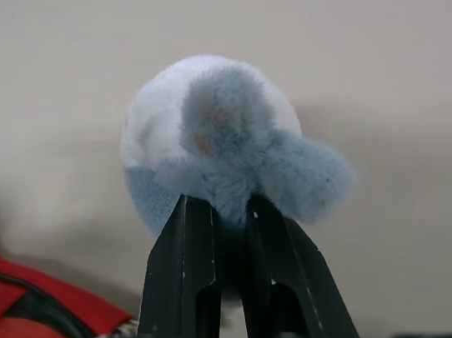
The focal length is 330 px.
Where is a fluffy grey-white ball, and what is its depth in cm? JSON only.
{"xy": [211, 118], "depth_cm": 7.2}
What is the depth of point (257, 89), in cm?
7.3
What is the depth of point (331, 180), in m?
0.07
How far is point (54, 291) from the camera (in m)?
0.14
